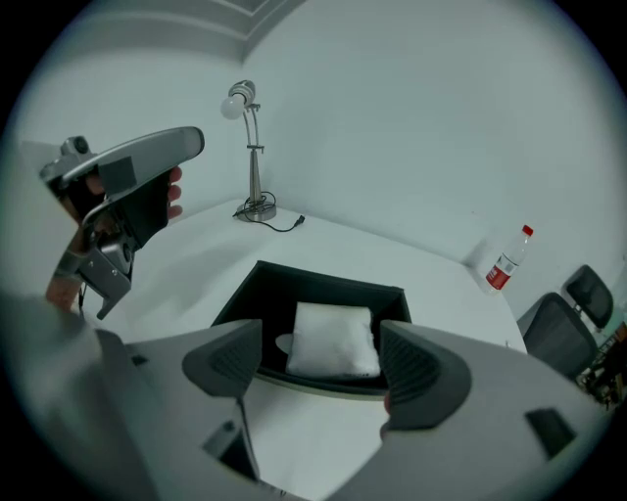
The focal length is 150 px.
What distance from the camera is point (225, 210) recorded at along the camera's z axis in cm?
57.8

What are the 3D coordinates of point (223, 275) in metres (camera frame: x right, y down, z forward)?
(-0.211, 0.060, 0.306)

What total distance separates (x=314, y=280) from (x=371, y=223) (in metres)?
0.401

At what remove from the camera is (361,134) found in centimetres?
38.8

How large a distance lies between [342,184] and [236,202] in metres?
0.519

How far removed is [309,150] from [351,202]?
25.0 cm

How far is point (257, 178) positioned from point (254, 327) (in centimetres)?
52.3

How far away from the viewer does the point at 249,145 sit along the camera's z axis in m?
0.399

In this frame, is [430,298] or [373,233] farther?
[373,233]

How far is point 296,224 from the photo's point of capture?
19.41 inches

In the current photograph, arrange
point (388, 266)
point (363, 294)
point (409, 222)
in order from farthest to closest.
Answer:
point (409, 222) → point (388, 266) → point (363, 294)

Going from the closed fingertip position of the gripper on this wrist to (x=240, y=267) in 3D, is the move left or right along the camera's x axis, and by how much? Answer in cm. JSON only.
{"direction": "left", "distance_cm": 17.3}

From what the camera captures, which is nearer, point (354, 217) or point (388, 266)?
point (388, 266)

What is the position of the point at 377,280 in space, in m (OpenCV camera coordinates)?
(0.146, 0.073, 0.329)

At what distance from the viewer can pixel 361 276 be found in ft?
1.102

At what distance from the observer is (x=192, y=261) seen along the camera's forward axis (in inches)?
12.77

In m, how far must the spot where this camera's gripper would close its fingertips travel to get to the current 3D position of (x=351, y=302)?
0.119

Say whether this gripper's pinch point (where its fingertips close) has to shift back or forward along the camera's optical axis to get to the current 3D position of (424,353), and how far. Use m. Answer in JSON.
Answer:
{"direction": "back", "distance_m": 0.064}

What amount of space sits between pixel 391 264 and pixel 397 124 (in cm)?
41.7

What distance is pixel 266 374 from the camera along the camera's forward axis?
0.338ft

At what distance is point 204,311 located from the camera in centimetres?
23.1

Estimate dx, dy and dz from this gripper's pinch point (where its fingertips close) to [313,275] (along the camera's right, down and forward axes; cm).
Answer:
(0.4, -1.8, 9.0)

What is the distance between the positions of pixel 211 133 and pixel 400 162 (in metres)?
0.780

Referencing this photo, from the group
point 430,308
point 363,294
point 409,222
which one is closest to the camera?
point 363,294

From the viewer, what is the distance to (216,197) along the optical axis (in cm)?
63.2

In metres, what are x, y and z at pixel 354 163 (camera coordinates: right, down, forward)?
(0.129, -0.286, 0.446)

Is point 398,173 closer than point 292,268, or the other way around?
point 292,268
